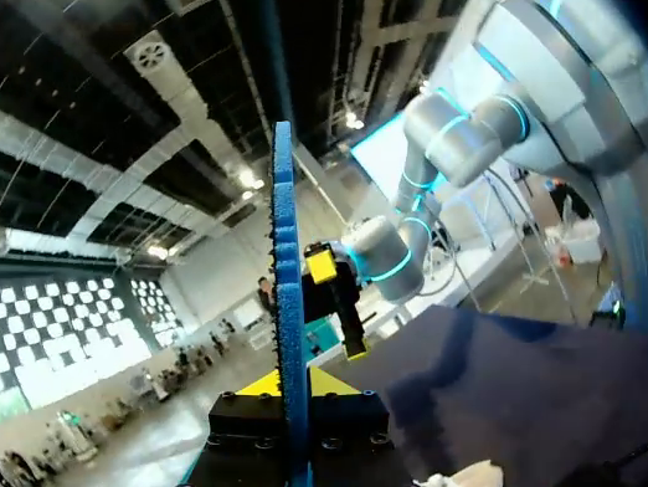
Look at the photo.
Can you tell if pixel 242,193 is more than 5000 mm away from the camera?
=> Yep.
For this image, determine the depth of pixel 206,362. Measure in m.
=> 7.388 m.
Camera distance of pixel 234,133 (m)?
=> 6.639 m.
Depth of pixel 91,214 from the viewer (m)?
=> 4.920 m.
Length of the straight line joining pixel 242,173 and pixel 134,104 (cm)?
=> 414.5 cm.
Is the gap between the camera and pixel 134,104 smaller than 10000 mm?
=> Yep.
